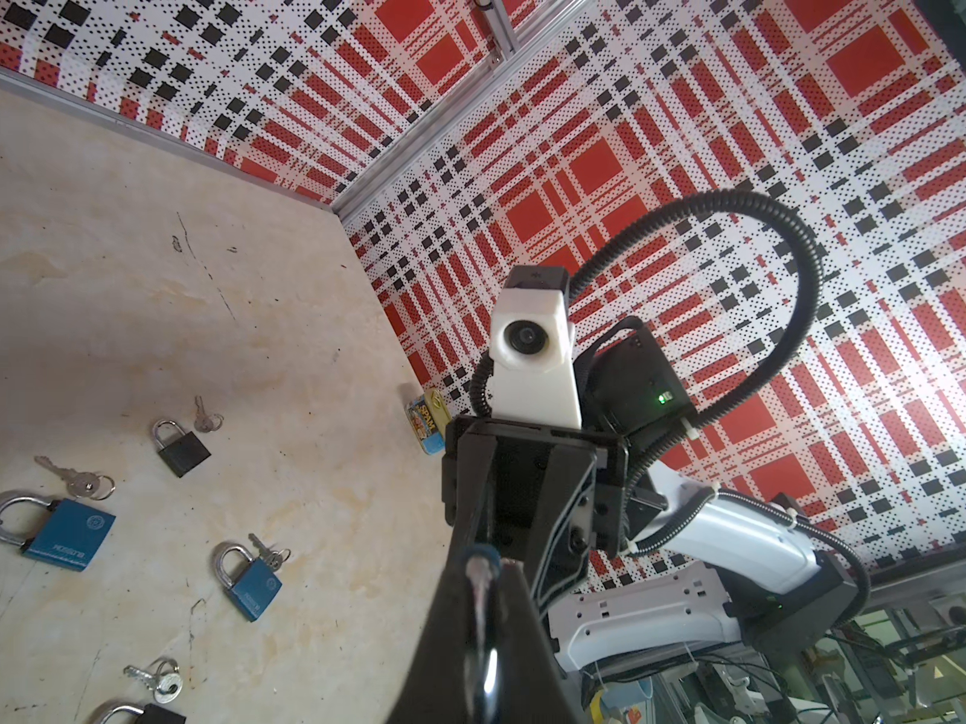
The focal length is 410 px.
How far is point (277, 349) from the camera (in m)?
0.536
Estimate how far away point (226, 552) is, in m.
0.365
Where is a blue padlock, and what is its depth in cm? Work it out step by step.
Pixel: (252, 589)
Endpoints: (213, 560), (279, 589)
Apparent size = sqrt((279 - 213)**2 + (589 - 560)**2) = 72 px
Physical size ~ 6.2 cm
Depth = focal length * physical size / apparent size = 410 * 6.2 / 72 = 35.3 cm
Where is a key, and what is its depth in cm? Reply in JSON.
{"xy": [83, 484], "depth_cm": 31.0}
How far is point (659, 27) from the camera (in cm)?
68.1
